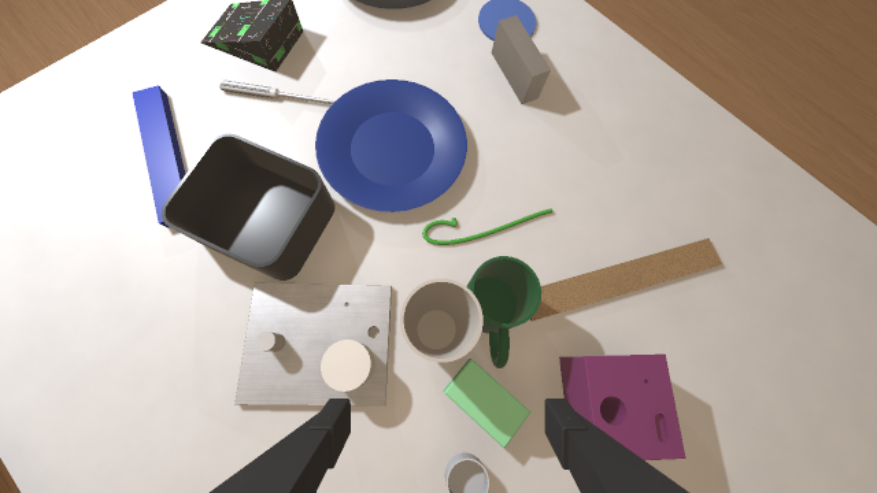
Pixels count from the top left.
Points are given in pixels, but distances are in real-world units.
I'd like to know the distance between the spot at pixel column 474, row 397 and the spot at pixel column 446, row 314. roughly 0.093 m
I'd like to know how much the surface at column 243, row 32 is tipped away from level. roughly 24°
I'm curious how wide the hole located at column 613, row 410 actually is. roughly 0.025 m
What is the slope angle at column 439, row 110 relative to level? roughly 19°
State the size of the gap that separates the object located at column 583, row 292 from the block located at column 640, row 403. roughly 0.045 m
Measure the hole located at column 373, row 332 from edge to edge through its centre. roughly 0.013 m
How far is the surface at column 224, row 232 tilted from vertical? roughly 90°
